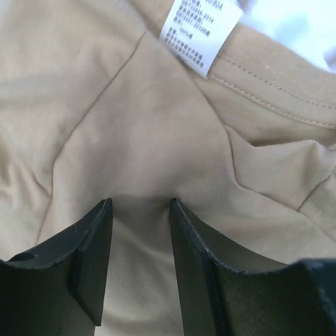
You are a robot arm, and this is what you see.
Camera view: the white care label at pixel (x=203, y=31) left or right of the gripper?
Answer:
right
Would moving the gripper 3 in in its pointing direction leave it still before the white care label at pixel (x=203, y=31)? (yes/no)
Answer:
No
